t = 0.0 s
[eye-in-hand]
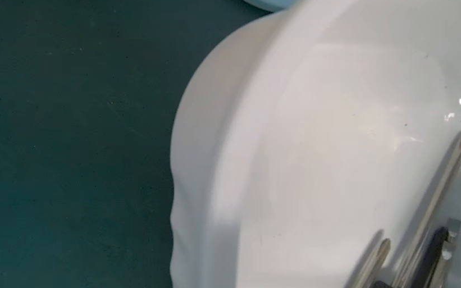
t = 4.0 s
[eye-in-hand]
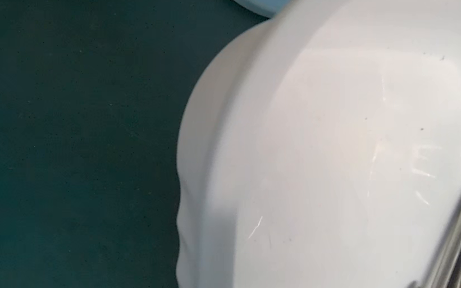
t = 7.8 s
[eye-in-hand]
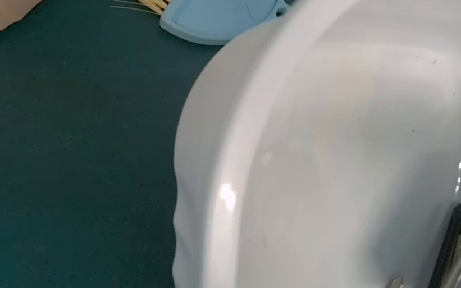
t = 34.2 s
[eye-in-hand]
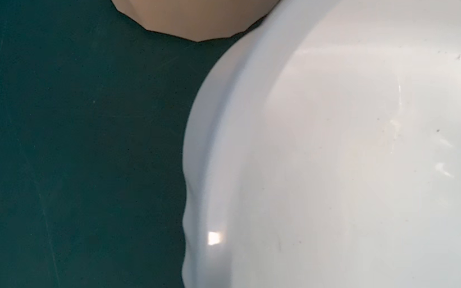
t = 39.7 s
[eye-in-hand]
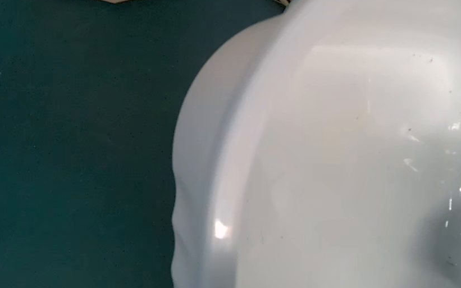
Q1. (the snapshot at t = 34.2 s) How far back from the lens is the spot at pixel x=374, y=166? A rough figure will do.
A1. 0.15 metres

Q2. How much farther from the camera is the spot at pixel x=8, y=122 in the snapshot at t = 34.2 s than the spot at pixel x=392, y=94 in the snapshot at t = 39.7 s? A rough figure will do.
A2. 0.08 metres

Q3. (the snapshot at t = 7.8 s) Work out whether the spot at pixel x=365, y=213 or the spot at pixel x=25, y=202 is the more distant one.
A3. The spot at pixel x=25, y=202

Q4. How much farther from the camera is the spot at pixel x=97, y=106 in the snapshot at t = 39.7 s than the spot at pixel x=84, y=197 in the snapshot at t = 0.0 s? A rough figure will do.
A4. 0.03 metres

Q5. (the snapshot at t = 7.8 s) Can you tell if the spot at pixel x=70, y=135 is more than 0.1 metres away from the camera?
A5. Yes

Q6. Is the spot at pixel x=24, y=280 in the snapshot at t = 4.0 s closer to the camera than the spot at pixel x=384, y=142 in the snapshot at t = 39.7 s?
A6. No

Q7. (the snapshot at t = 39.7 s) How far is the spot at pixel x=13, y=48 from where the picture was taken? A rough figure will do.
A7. 0.21 metres

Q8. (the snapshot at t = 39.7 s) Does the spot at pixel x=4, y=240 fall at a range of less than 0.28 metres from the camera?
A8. Yes

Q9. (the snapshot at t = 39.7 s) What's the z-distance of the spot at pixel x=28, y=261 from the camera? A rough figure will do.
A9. 0.20 metres

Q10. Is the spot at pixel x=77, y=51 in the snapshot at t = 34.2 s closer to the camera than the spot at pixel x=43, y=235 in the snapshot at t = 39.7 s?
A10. No

